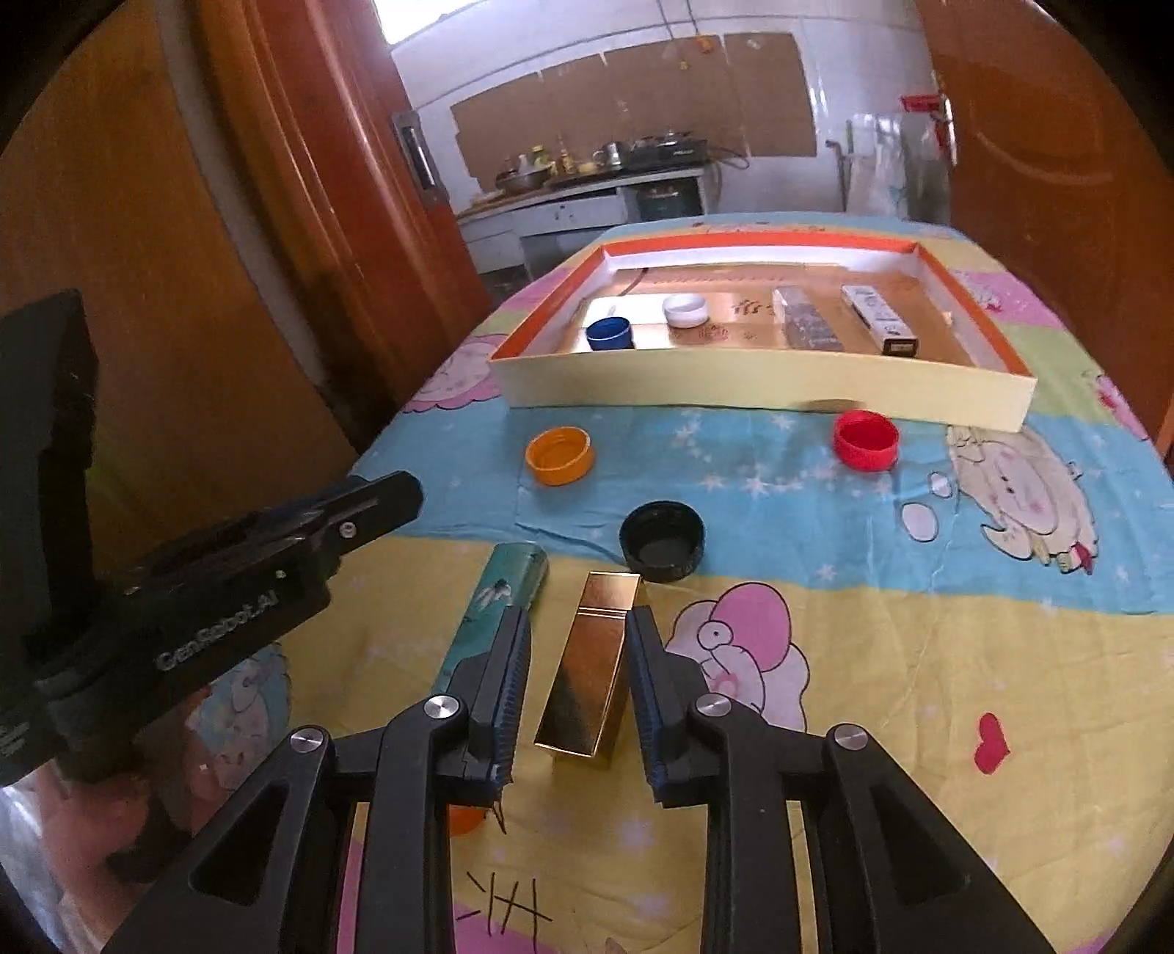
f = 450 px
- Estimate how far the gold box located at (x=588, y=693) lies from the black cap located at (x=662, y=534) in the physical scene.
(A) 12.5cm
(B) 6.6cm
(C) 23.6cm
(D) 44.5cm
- B
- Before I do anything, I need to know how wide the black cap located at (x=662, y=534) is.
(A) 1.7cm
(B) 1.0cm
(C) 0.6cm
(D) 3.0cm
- D
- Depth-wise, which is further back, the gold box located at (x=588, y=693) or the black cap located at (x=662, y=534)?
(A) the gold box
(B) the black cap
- B
